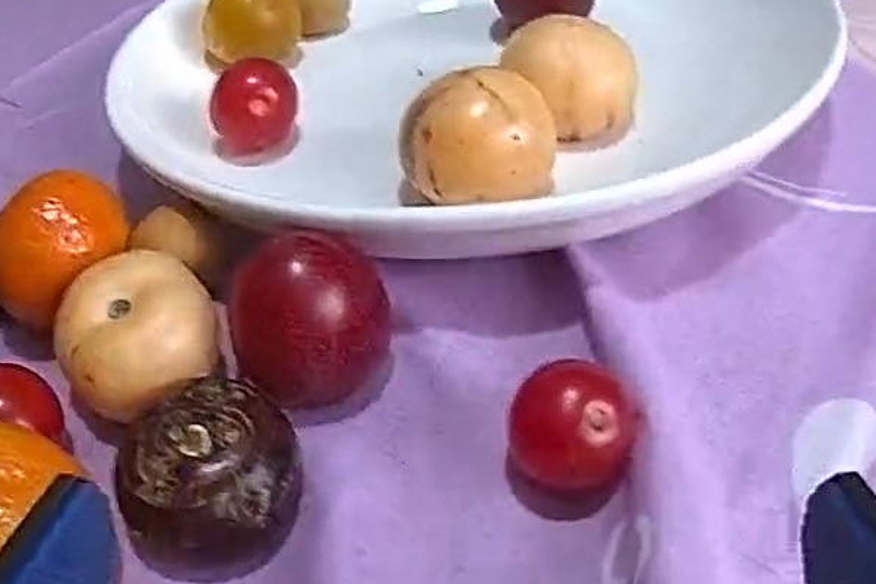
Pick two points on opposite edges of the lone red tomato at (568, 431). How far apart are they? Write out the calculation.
Physical span: about 2.7 cm
Edge pixels: (506, 425), (637, 439)
Span in pixels = sqrt((637 - 506)^2 + (439 - 425)^2) = 132 px
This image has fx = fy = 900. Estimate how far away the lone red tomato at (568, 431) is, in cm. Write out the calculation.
Depth = focal length * physical span / span in pixels = 900 * 2.7 / 132 = 18.4 cm
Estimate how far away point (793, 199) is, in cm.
26.0
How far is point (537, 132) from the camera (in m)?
0.238
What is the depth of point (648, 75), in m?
0.316
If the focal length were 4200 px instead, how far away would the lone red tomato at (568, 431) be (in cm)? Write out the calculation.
Depth = focal length * physical span / span in pixels = 4200 * 2.7 / 132 = 85.9 cm
